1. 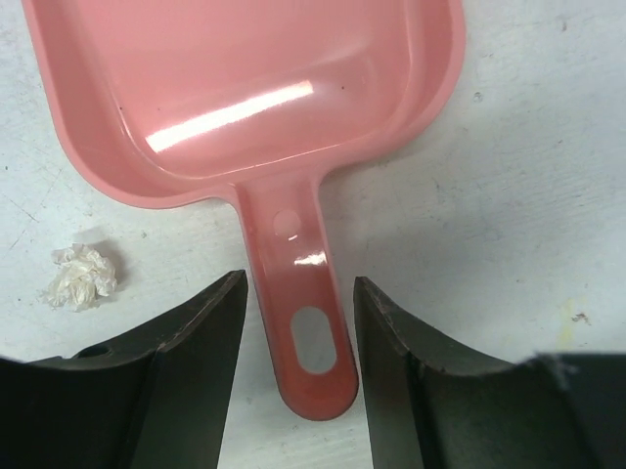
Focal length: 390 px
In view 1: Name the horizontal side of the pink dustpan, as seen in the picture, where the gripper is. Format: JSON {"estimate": "right"}
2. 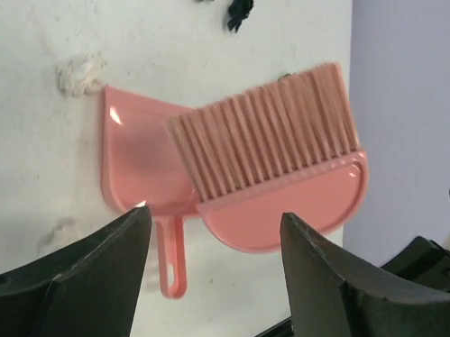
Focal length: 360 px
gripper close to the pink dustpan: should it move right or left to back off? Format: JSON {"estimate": "right"}
